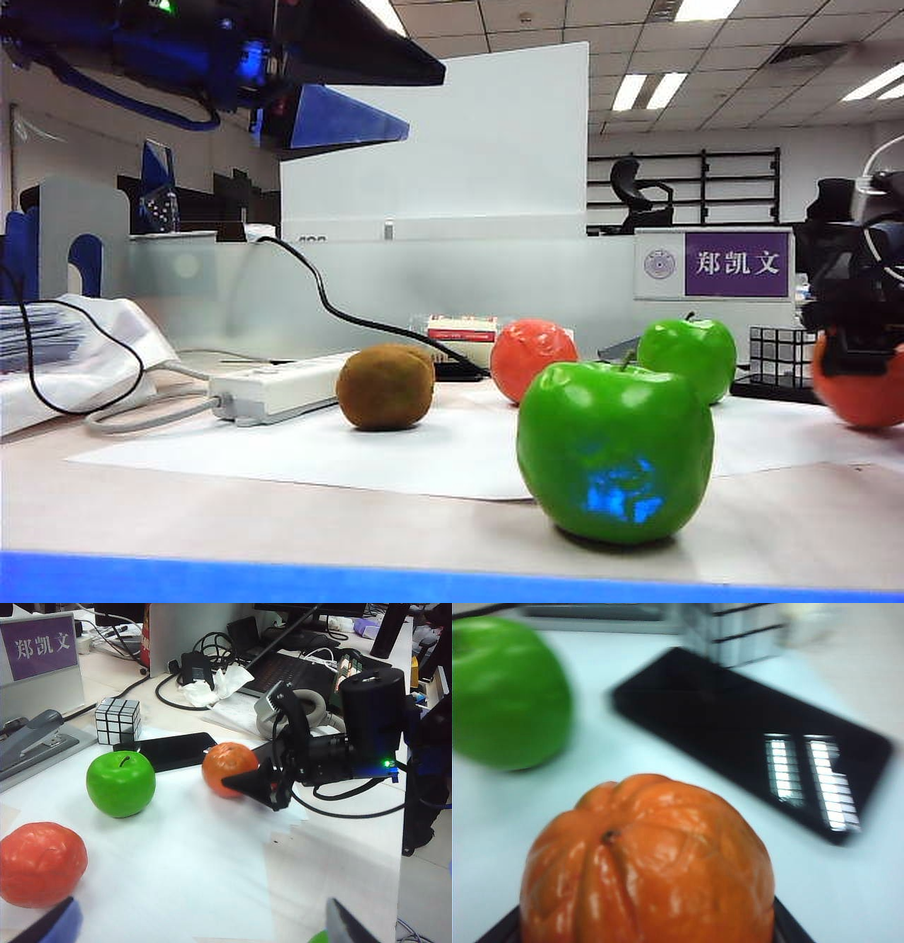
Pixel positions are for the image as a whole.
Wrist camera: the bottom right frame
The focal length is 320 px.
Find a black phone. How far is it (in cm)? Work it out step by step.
Location: (756, 741)
Edge pixels: (618, 686), (872, 795)
Span in pixels = sqrt((872 - 618)^2 + (795 - 686)^2) = 276 px
Real span: about 16.5 cm
Distance = focal length * real span / span in pixels = 320 * 16.5 / 276 = 19.1 cm
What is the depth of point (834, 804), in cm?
15.8
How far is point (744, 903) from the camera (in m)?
0.075
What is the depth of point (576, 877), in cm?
7.4
